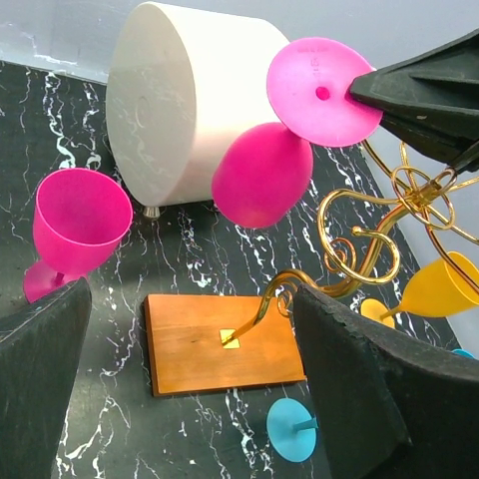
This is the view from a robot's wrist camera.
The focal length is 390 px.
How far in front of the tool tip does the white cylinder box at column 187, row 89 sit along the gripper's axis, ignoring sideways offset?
29.6 centimetres
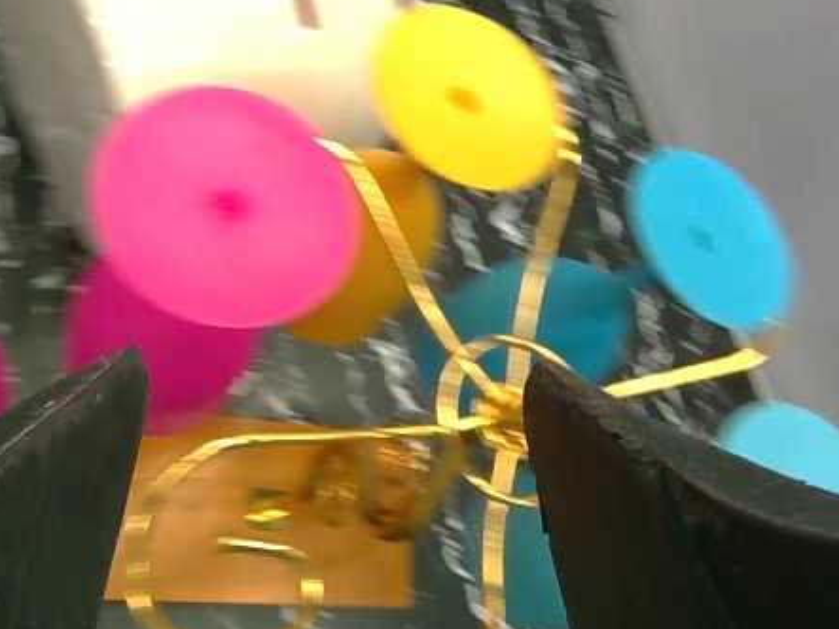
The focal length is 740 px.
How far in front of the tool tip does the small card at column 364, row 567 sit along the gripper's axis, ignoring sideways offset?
9.6 centimetres
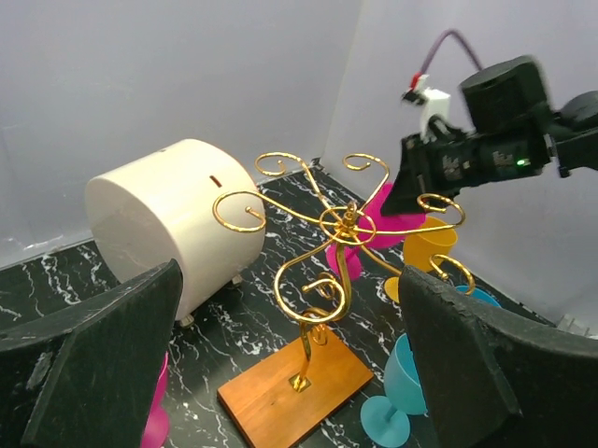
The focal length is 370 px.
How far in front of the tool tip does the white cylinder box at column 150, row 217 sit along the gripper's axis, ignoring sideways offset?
21.9 centimetres
